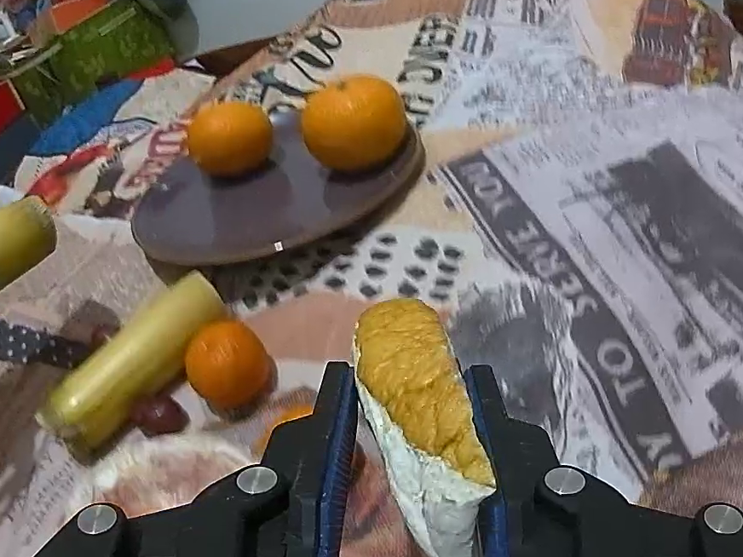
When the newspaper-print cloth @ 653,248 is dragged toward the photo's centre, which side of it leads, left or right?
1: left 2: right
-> 1: left
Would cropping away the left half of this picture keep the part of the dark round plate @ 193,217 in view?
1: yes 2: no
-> 2: no
